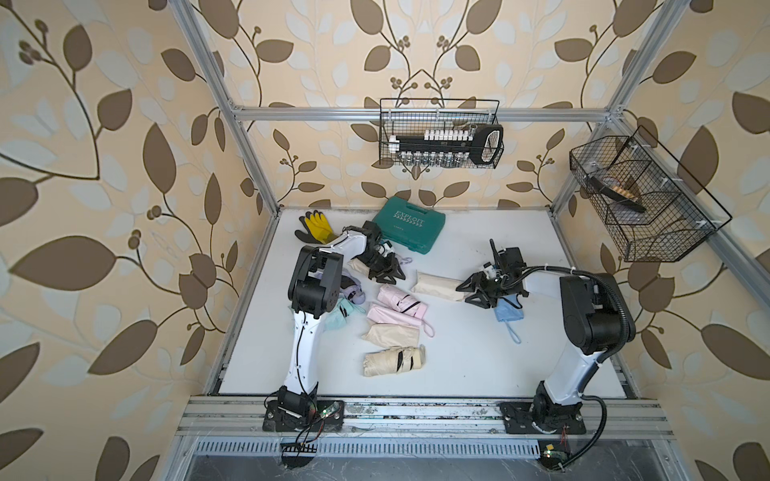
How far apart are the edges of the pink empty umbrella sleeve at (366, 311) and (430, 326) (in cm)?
20.1
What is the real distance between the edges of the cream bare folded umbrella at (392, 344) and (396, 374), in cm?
7.7
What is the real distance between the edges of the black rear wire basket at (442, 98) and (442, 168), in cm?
22.5
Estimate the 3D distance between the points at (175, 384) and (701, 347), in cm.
123.3
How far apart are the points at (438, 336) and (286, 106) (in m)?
0.860
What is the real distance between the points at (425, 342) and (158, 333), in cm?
67.4
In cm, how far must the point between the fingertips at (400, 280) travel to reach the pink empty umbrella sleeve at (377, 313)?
14.8
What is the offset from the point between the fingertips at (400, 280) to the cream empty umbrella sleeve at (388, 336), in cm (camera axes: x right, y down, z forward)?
-3.6, 14.7, -13.2
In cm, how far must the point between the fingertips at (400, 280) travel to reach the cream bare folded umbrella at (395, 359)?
27.1
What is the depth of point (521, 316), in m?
0.915
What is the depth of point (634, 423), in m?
0.760
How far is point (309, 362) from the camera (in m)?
0.643
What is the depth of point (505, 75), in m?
0.861
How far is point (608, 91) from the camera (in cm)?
89.1
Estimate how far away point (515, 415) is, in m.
0.749
